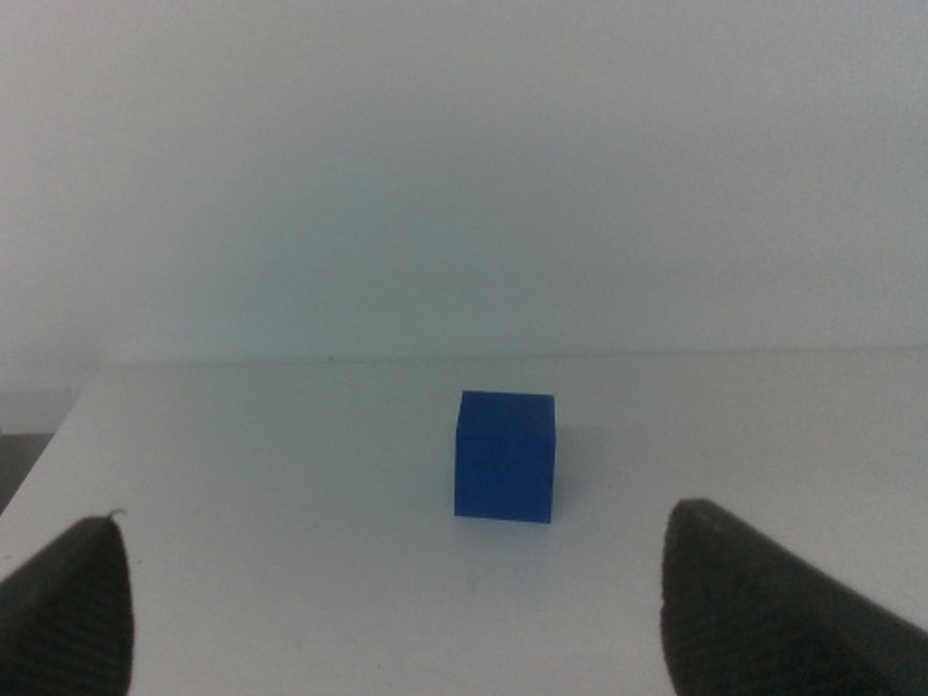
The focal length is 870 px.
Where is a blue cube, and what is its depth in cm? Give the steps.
Location: (507, 422)
Opposite edges: (502, 518), (508, 393)
Size in the image = √((508 − 502)² + (518 − 393)²) = 125 px
True size ≈ 6.8 cm
Distance = focal length × true size ÷ size in the image = 870 × 6.8 ÷ 125 = 47.3 cm
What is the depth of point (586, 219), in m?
0.60
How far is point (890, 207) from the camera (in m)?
0.59
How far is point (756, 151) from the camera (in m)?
0.58
